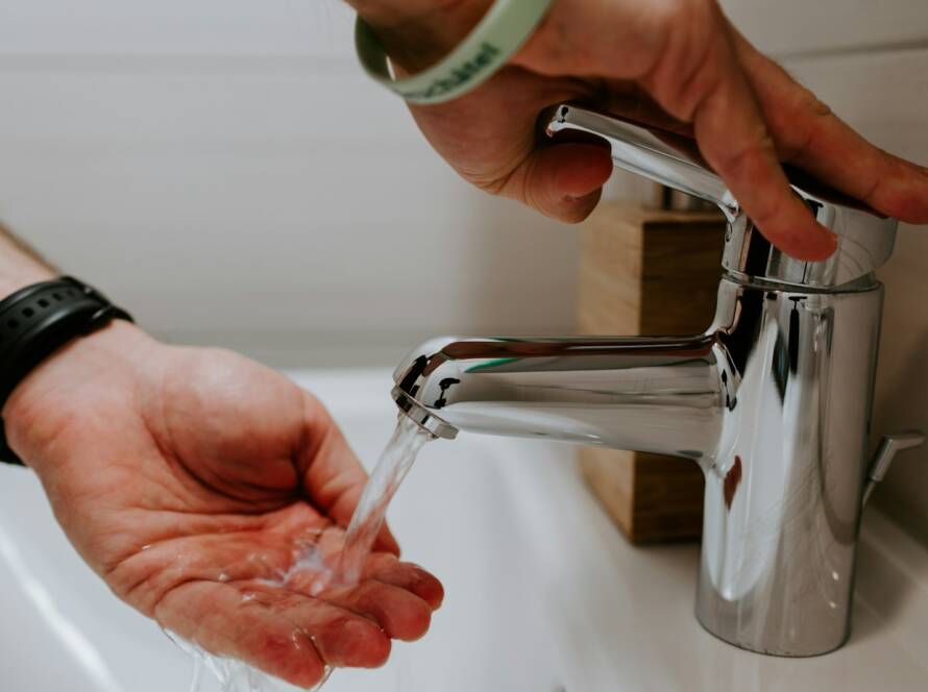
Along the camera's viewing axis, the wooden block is 50 centimeters out.
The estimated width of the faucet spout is 3 centimeters.
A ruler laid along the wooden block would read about 13 centimeters.
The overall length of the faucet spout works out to 10 centimeters.
